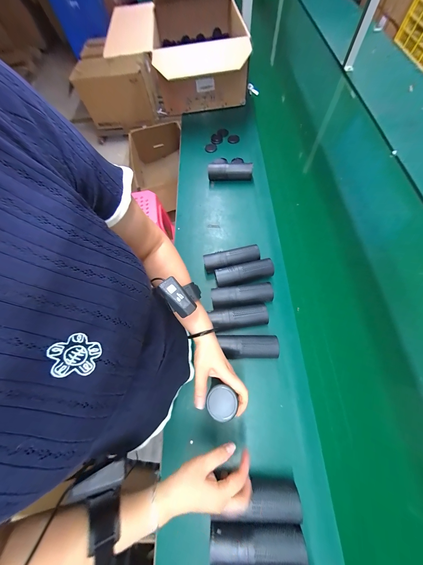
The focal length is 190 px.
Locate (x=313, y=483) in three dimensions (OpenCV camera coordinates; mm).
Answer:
(198, 388, 373)

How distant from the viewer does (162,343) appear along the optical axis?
0.993 ft

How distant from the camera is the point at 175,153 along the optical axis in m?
1.628

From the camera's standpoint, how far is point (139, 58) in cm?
175.4

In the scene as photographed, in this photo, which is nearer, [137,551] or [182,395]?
[182,395]

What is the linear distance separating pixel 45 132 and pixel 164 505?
17.86 inches

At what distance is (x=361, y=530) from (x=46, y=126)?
84.3 cm

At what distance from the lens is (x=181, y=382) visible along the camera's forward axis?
0.393 metres

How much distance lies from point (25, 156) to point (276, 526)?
2.028ft

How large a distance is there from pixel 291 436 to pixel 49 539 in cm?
40.6

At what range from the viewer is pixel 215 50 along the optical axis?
2.471 feet

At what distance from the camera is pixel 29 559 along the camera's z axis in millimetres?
207

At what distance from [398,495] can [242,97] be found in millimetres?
1448

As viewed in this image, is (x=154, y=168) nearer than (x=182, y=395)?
No

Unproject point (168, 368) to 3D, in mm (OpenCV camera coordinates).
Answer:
(-75, 149, 334)

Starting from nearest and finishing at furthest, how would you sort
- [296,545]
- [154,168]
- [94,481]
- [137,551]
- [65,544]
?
[65,544] < [94,481] < [296,545] < [137,551] < [154,168]

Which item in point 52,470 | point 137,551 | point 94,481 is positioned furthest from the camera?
point 137,551

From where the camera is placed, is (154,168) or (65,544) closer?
(65,544)

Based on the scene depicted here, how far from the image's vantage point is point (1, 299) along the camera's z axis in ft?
0.422

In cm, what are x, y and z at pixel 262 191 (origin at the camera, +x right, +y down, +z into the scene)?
(18.1, -32.2, 68.6)

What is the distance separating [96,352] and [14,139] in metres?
0.176

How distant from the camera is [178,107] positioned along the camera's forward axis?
94.3 centimetres

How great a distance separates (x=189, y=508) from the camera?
27.3cm
